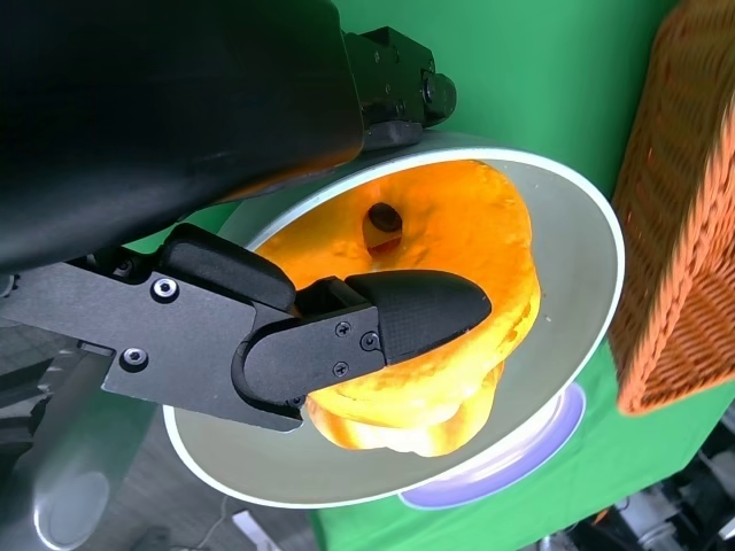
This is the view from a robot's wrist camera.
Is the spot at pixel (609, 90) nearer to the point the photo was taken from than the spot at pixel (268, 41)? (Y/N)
N.
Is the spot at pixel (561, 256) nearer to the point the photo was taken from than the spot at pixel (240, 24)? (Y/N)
N.
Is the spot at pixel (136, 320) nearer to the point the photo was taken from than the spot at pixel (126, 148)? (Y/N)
N.
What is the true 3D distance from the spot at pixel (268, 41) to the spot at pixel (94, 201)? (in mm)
43 mm
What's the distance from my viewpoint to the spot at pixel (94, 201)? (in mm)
Looks like 63 mm.
